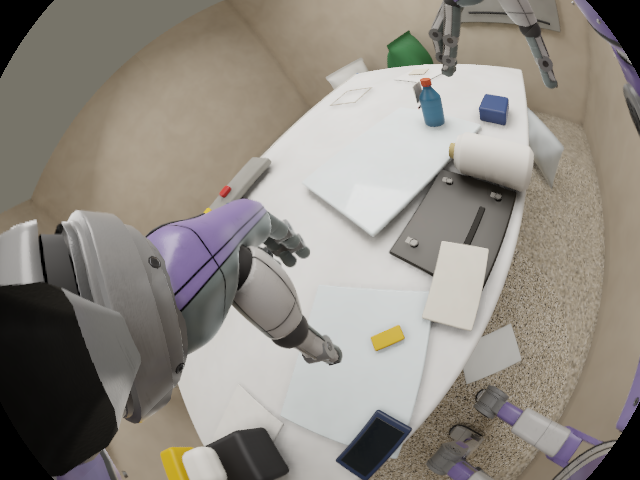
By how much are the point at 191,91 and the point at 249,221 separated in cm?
345.9

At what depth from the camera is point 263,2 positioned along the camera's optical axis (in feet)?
5.363

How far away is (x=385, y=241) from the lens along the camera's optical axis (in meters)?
0.443

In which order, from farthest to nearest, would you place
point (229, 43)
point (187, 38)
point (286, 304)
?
point (229, 43) > point (187, 38) > point (286, 304)

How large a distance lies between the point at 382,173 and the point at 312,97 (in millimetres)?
3602

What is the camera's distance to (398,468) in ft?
1.843

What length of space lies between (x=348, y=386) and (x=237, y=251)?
1.136 feet

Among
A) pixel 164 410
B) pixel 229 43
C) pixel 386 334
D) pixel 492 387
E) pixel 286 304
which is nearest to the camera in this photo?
pixel 286 304

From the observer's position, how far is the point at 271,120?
3.198 meters

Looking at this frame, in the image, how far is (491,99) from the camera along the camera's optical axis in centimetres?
42.5

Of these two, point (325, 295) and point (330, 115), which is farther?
point (330, 115)

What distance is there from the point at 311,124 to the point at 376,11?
1.948m

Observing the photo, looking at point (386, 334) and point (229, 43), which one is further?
point (229, 43)

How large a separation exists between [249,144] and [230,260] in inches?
141.53

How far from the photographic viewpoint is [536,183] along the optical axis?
89.8 centimetres

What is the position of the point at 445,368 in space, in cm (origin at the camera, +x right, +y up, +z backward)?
(19.8, -20.2, -25.8)

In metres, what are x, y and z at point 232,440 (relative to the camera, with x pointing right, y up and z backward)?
(-0.158, -0.362, -0.247)

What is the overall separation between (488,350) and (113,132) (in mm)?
4126

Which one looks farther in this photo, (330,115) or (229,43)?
(229,43)

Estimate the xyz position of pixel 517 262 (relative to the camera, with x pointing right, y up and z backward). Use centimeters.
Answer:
(105.6, -12.0, -80.9)

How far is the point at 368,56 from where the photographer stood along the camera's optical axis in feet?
6.360

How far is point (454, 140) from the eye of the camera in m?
0.464

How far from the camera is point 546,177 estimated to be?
82.4 centimetres
